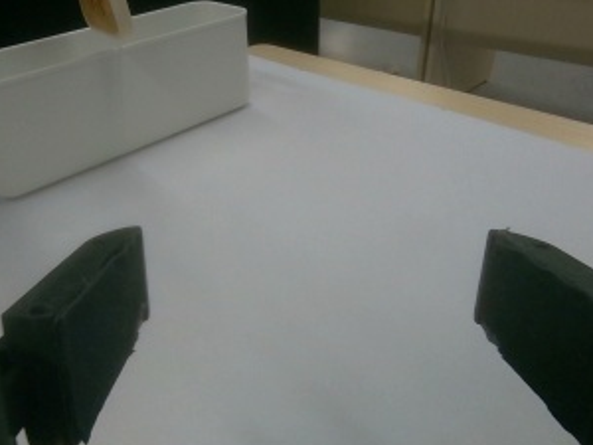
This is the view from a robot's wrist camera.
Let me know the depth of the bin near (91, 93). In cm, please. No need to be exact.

The z-distance from the camera to the bin near (91, 93) is 34 centimeters.

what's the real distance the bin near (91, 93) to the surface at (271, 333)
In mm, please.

The straight-line distance between the bin near (91, 93) and the surface at (271, 333) is 251 millimeters.

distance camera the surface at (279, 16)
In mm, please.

The surface at (279, 16) is at a depth of 1242 millimeters.

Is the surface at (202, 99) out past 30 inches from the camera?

nope

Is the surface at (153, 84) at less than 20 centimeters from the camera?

nope

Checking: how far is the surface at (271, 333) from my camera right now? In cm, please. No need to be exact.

The surface at (271, 333) has a depth from the camera of 23 centimeters.

